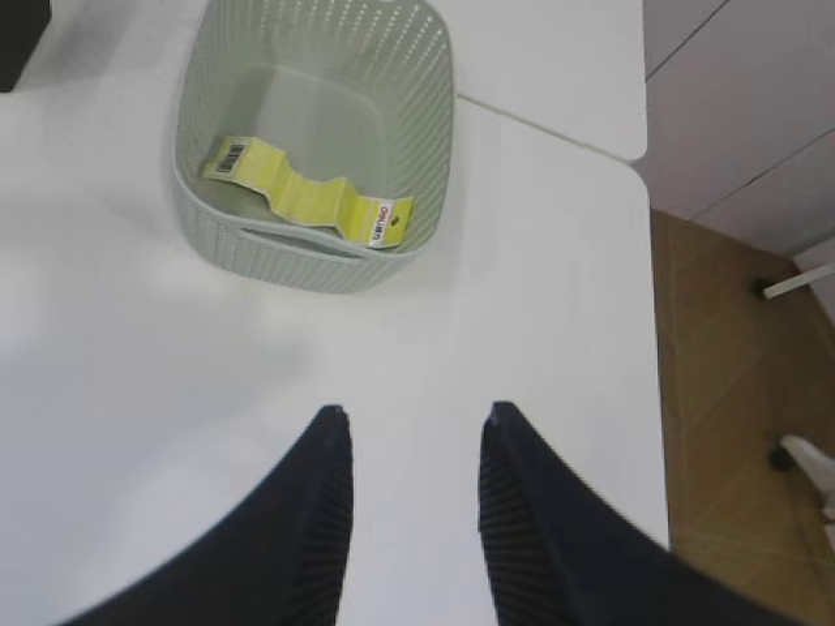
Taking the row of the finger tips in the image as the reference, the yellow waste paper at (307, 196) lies above it.
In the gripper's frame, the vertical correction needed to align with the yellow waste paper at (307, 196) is 51 millimetres down.
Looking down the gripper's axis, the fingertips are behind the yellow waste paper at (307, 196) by 326 millimetres.
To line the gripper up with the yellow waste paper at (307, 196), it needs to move 67 millimetres to the left.
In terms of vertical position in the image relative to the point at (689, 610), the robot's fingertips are further up.
